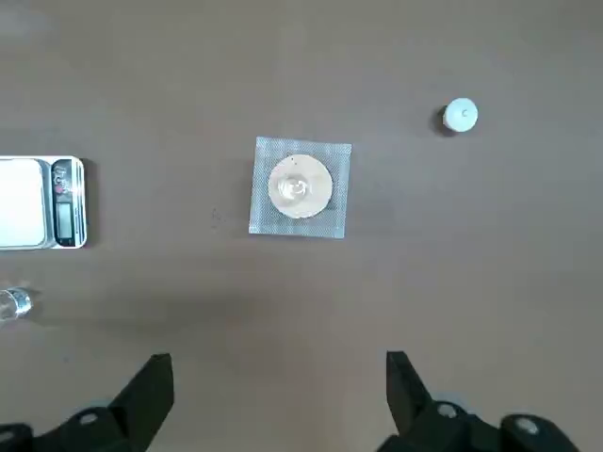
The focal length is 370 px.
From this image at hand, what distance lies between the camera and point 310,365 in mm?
626

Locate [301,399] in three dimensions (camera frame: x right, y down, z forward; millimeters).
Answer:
(-3, 299, 630)

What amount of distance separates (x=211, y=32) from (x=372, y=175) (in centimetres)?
34.9

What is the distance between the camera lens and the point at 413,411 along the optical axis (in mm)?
109

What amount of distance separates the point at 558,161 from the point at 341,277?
0.411 metres

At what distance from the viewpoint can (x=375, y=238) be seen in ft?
2.007

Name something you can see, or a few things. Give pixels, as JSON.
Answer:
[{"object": "beaker", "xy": [14, 303]}]

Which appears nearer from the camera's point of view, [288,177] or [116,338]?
[288,177]

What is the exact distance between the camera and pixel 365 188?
0.606 m

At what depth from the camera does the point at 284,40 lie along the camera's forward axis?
58.7cm

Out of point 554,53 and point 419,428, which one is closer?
point 419,428

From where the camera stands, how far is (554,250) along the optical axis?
2.019 feet

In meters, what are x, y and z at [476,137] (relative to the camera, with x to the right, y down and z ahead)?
(0.288, -0.149, 0.601)

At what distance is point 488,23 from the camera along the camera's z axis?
0.588 m

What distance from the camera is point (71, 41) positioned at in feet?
1.910

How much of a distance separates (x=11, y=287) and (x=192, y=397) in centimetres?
35.6

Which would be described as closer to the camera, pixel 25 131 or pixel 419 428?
pixel 419 428

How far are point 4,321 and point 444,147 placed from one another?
0.794m
